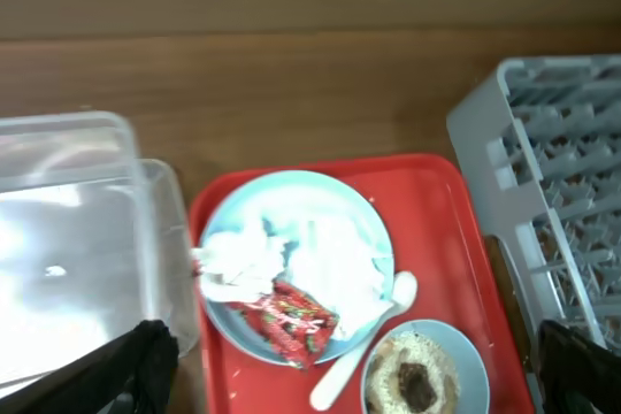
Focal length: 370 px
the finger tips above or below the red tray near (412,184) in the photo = below
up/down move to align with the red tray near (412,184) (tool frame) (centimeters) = down: 9.3
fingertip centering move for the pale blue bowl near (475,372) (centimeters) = right: 11.2 and down: 21.6
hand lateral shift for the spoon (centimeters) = left: 2.7
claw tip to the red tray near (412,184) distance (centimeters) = 34.7
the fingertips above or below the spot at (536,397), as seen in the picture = above
